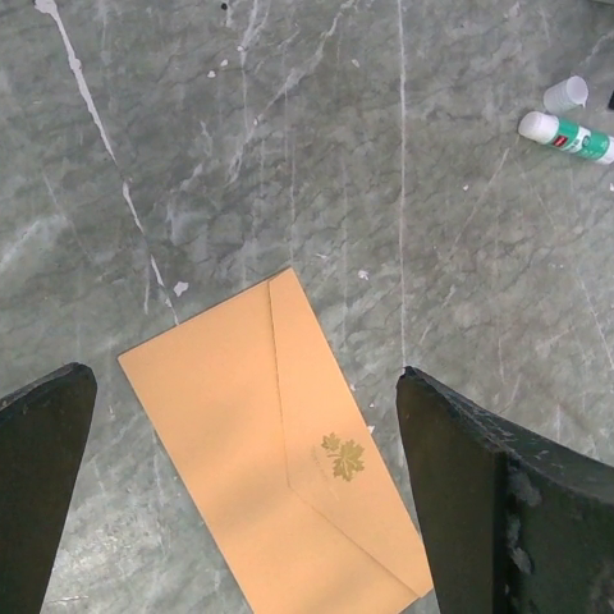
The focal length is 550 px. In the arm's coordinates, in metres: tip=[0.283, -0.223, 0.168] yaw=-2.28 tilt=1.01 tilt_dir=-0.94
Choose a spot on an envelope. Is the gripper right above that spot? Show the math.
Envelope: pixel (242, 390)
Spot straight below the gripper: (154, 365)
Gap right in the picture: about 0.049 m
Gap up in the picture: about -0.013 m
Picture right, in the arm's axes = (cos(yaw), sin(yaw)) = (cos(-2.28), sin(-2.28)) = (-0.651, -0.759)
Picture up, in the arm's axes = (-sin(yaw), cos(yaw)) = (0.759, -0.651)
Move = gap right * picture right + gap up * picture up = 0.049 * (-0.651, -0.759) + (-0.013) * (0.759, -0.651) = (-0.042, -0.029) m
Goal = tip + move = (0.283, -0.223) + (-0.042, -0.029) = (0.241, -0.252) m
Length of the move = sqrt((-0.042)^2 + (-0.029)^2) = 0.051 m
Lined up (within 0.02 m)? 0.051 >= 0.02, so no
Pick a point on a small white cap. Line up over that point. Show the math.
Small white cap: pixel (567, 96)
Spot straight below the gripper: (154, 365)
Gap right in the picture: about 0.269 m
Gap up in the picture: about 0.186 m
Picture right, in the arm's axes = (cos(yaw), sin(yaw)) = (cos(-2.28), sin(-2.28)) = (-0.651, -0.759)
Picture up, in the arm's axes = (-sin(yaw), cos(yaw)) = (0.759, -0.651)
Move = gap right * picture right + gap up * picture up = 0.269 * (-0.651, -0.759) + 0.186 * (0.759, -0.651) = (-0.034, -0.325) m
Goal = tip + move = (0.283, -0.223) + (-0.034, -0.325) = (0.249, -0.548) m
Length of the move = sqrt((-0.034)^2 + (-0.325)^2) = 0.327 m
Already lined up (within 0.02 m)? 0.327 >= 0.02, so no
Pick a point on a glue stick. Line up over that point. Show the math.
Glue stick: pixel (551, 131)
Spot straight below the gripper: (154, 365)
Gap right in the picture: about 0.256 m
Gap up in the picture: about 0.161 m
Picture right, in the arm's axes = (cos(yaw), sin(yaw)) = (cos(-2.28), sin(-2.28)) = (-0.651, -0.759)
Picture up, in the arm's axes = (-sin(yaw), cos(yaw)) = (0.759, -0.651)
Move = gap right * picture right + gap up * picture up = 0.256 * (-0.651, -0.759) + 0.161 * (0.759, -0.651) = (-0.044, -0.299) m
Goal = tip + move = (0.283, -0.223) + (-0.044, -0.299) = (0.239, -0.522) m
Length of the move = sqrt((-0.044)^2 + (-0.299)^2) = 0.302 m
Already lined up (within 0.02 m)? 0.302 >= 0.02, so no
